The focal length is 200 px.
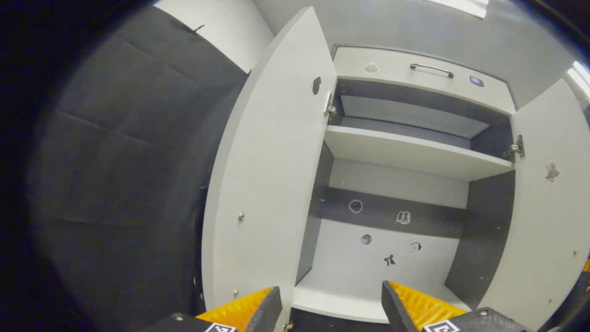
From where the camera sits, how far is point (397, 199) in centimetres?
57.9

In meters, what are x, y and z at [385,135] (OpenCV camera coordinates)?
(0.195, -0.081, 0.399)

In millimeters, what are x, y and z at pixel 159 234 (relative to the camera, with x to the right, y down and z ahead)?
(-642, 323, 703)

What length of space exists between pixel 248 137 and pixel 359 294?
22.17 inches

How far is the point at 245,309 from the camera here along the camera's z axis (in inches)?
3.80

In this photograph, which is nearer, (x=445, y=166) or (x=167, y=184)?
(x=445, y=166)

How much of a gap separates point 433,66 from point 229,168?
1.848 ft

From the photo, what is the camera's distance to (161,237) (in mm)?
707

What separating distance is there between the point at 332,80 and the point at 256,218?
0.384m

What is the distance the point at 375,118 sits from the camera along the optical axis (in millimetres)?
644

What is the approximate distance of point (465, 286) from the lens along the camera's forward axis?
0.977 feet

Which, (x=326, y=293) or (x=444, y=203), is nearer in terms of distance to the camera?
(x=326, y=293)

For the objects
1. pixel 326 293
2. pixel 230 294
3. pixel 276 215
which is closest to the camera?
pixel 230 294

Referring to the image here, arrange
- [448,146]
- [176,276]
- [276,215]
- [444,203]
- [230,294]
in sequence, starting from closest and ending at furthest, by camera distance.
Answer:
[230,294]
[276,215]
[448,146]
[444,203]
[176,276]

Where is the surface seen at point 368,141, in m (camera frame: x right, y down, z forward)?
(0.173, -0.070, 0.447)

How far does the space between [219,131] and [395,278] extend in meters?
1.172

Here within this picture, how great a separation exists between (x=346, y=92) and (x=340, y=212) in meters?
0.436

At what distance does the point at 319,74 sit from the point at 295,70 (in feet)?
0.348

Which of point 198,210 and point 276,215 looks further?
point 198,210

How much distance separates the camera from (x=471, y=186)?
475 mm

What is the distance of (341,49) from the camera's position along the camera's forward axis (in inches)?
19.65

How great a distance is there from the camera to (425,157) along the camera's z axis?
0.426 meters

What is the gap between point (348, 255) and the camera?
0.586 metres
